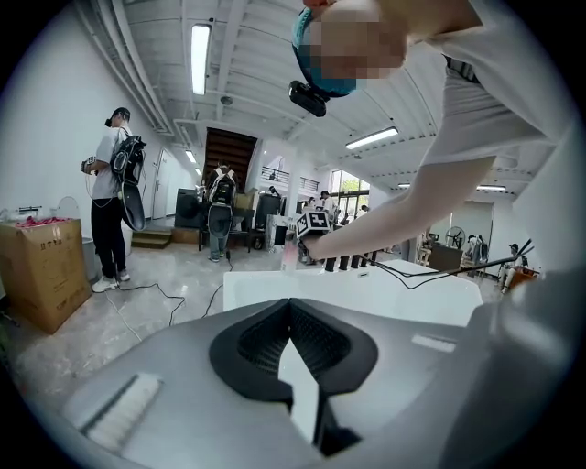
camera depth of the surface at (341, 118) (m): 2.14
depth to the surface at (178, 262) (m): 1.62
spatial distance the surface at (341, 118) to the surface at (199, 200) (m): 3.36
viewer distance to the surface at (376, 118) (m): 1.86
the surface at (172, 259) depth value (m): 1.64
depth reading for the surface at (313, 181) (m): 4.62
lens-to-surface at (199, 200) distance (m): 2.61
the surface at (172, 259)–the surface at (376, 118) distance (m): 4.19
